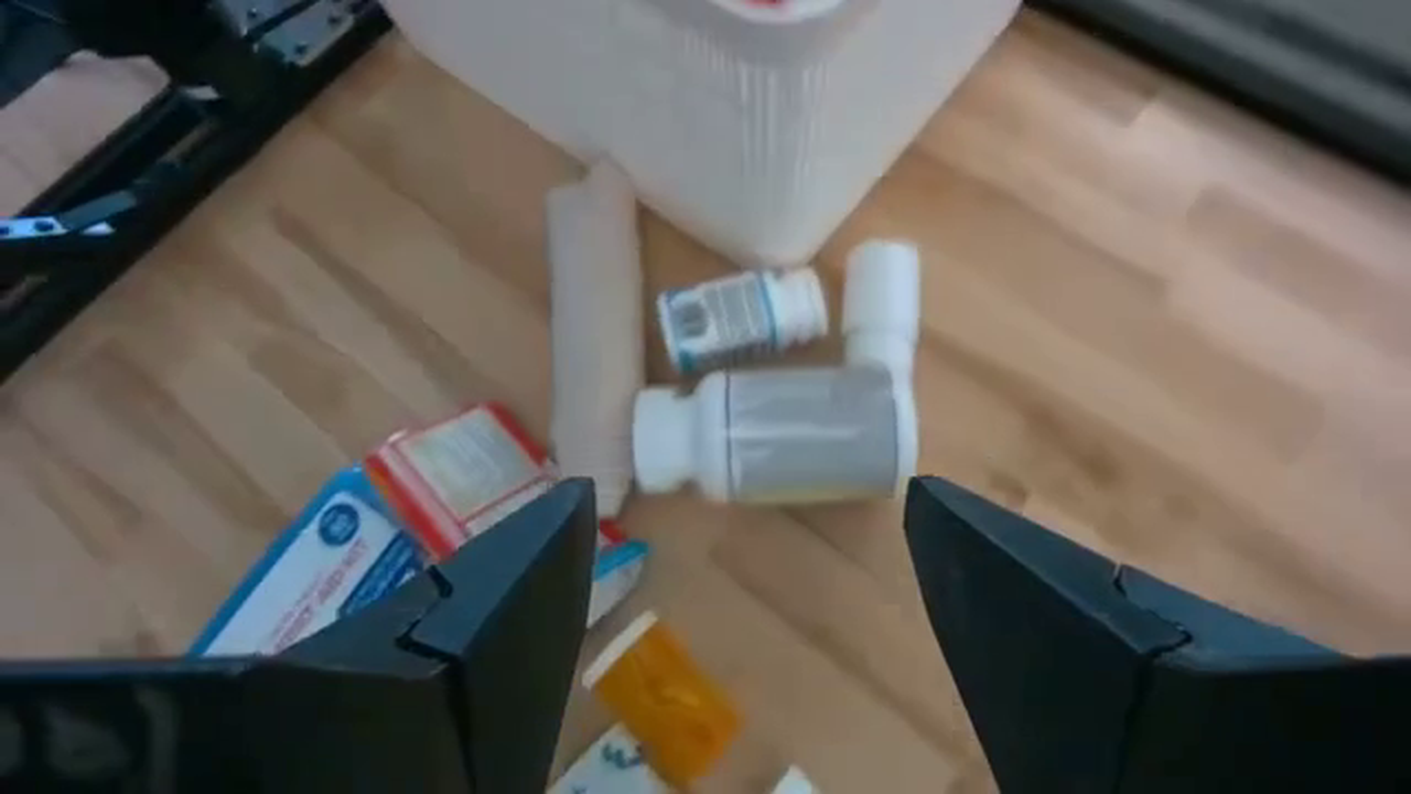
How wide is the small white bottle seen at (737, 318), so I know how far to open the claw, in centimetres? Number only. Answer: 4.3
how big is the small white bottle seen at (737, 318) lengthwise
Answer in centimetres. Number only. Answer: 8.3
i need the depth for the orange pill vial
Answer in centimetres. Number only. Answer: 32.6
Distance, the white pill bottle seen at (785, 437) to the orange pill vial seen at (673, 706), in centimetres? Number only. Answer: 13.3
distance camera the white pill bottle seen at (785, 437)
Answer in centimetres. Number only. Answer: 32.4
